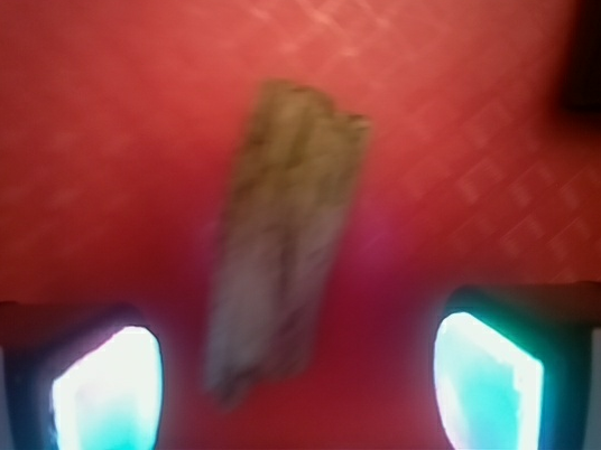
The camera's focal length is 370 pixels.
Looking at the picture, what's the actual width of the flat grey-brown wood chip located at (281,247)? -> Approximately 0.9 inches
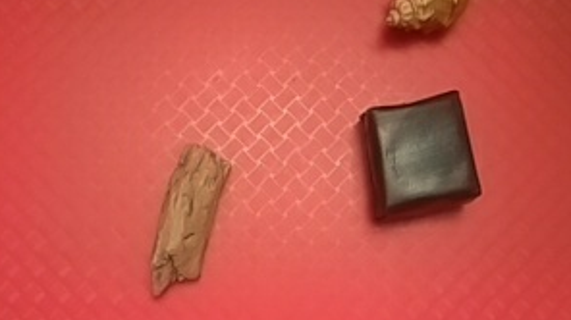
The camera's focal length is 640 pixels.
Looking at the picture, what's the actual width of the black rectangular block located at (419,157)? -> Approximately 1.6 inches
